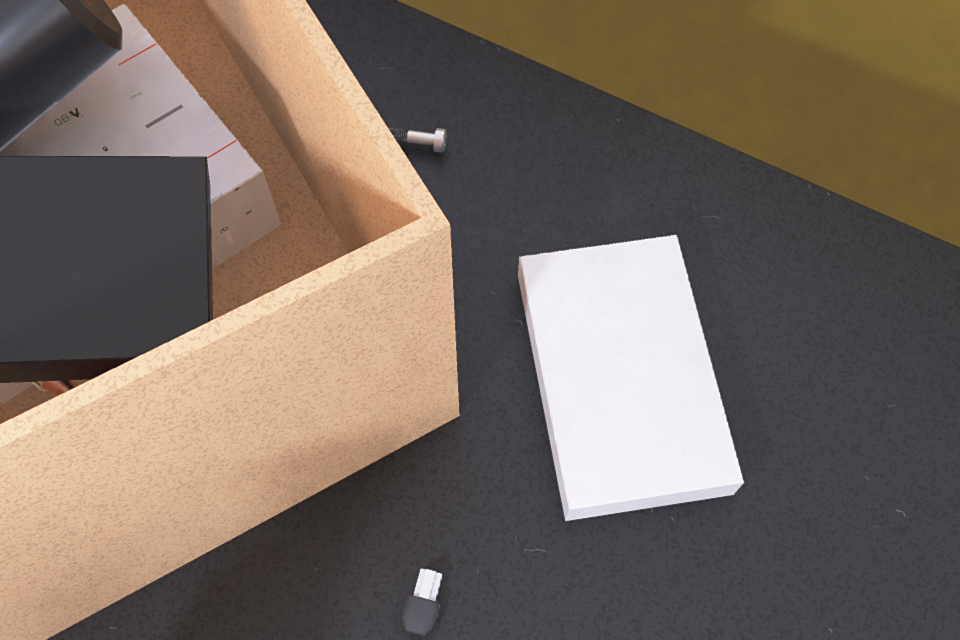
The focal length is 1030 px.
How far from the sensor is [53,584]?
1.586 feet

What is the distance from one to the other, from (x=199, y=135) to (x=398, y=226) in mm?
208

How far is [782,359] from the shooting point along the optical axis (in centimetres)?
60.8

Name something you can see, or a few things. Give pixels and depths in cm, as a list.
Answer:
- box (626, 378): 57.4 cm

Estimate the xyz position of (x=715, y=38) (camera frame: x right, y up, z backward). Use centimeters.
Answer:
(21.6, 25.9, -94.4)

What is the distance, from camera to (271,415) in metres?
0.454

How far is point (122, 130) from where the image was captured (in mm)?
596

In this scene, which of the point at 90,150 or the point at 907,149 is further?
the point at 907,149

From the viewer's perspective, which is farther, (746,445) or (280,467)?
(746,445)

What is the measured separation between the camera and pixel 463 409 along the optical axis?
594 mm

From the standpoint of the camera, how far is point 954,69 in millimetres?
837

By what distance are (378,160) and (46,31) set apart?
210 mm

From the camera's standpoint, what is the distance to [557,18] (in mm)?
1031

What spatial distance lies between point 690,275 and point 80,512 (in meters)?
0.374

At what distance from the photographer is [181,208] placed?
0.495 metres

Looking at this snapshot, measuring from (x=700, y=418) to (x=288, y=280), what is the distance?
25.8cm

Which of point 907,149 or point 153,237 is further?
point 907,149

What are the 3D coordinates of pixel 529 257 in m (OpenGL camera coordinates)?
(0.029, 0.037, -0.606)
